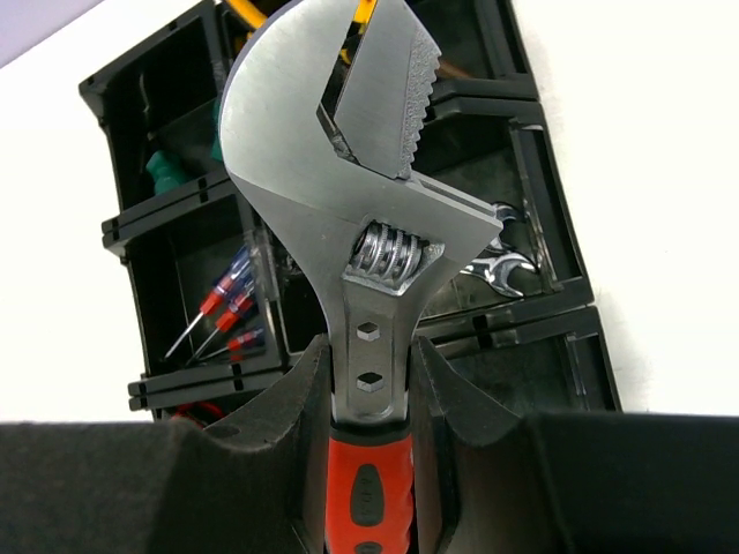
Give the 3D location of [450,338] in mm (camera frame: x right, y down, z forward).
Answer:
(38, 30, 231)

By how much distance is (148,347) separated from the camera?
0.362m

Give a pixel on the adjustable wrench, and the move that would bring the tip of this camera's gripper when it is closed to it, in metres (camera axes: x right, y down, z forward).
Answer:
(346, 221), offset (-0.005, -0.038, -0.037)

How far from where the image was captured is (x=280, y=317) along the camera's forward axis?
26.9cm

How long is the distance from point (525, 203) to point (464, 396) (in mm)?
183

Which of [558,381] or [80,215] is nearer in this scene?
[558,381]

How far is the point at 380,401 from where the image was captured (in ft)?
0.462

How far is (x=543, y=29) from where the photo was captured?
28.9 centimetres

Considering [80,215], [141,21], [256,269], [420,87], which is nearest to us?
[420,87]

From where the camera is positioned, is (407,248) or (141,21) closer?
(407,248)

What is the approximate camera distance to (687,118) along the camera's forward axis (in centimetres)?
25.8

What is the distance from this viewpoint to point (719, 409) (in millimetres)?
250

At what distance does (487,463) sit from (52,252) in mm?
552

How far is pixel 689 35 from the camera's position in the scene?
0.258m

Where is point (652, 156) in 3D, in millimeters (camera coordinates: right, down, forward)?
(163, -73, 264)

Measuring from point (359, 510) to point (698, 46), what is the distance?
0.994ft

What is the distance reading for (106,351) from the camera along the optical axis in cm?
43.7

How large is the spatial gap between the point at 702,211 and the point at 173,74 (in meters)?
0.364
